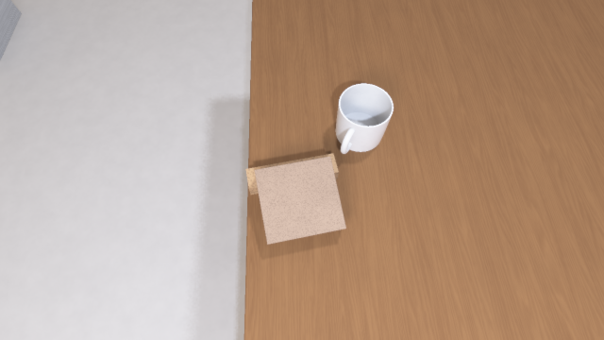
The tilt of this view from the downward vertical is 27 deg.
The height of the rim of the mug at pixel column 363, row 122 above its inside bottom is 6.9 cm.
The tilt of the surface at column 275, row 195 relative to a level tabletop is 16 deg.
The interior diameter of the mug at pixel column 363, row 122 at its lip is 7.8 cm.
